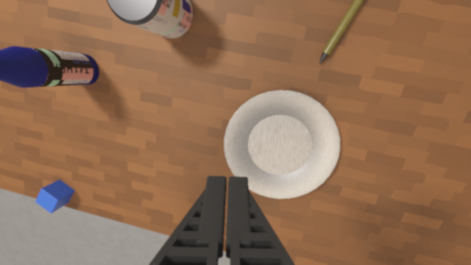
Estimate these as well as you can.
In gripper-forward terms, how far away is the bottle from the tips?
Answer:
22.9 cm.
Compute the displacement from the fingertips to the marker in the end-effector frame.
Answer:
15.5 cm to the right; 4.1 cm up; 26.8 cm forward.
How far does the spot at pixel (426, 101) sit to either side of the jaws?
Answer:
29.3 cm to the right.
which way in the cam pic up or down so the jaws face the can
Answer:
Up.
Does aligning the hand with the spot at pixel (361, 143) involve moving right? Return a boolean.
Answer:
True
